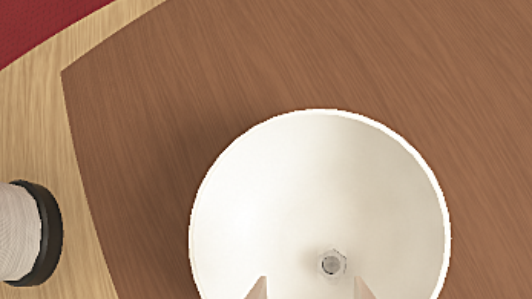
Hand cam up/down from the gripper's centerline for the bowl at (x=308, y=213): Up.
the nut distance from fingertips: 5.7 centimeters.
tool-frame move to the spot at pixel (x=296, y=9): Left 1.0 centimeters, then up 15.9 centimeters, then forward 12.6 centimeters.
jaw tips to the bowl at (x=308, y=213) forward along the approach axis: 7.5 centimeters.
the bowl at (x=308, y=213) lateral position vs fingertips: Left 0.1 centimeters.
